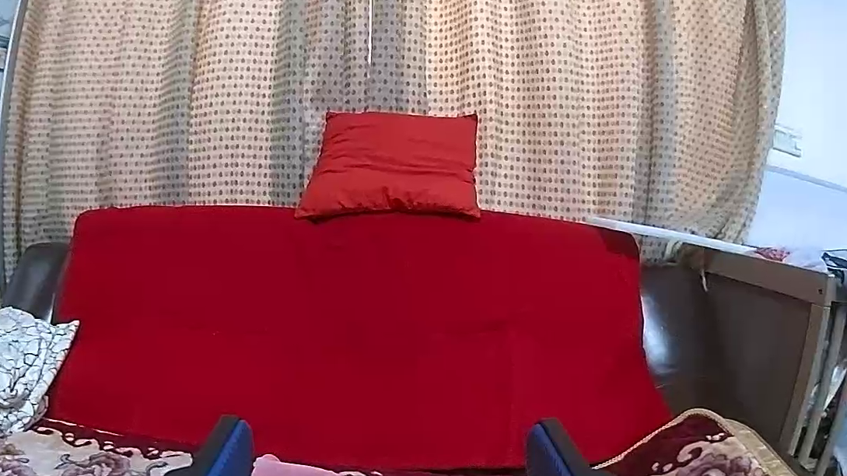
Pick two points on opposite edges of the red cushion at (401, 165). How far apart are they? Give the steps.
Real size: about 40.1 cm
Edges: (314, 166), (475, 165)
Size in the image = sqrt((475 - 314)^2 + (166 - 165)^2) = 161 px
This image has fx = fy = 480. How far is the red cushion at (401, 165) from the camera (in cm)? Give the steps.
Distance from the camera = focal length * real size / size in the image = 480 * 40.1 / 161 = 119.6 cm
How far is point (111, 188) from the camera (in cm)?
124.3
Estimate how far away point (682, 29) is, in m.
1.091
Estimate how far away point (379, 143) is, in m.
1.174
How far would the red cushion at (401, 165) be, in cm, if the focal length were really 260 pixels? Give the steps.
Distance from the camera = focal length * real size / size in the image = 260 * 40.1 / 161 = 64.8 cm
